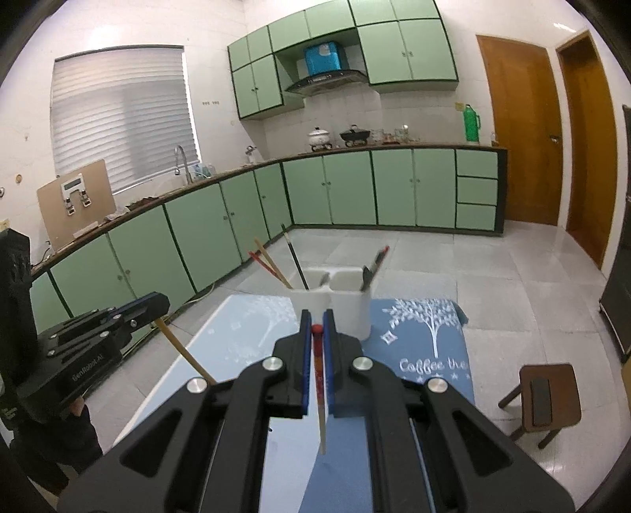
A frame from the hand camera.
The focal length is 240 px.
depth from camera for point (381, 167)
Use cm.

192.3 cm from the camera.

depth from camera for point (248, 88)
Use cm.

213.4 cm from the camera.

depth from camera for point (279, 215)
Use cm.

239.6 cm from the camera.

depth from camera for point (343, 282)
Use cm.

43.7 cm from the camera.

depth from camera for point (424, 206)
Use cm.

191.2 cm from the camera.

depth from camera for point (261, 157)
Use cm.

278.3 cm from the camera.

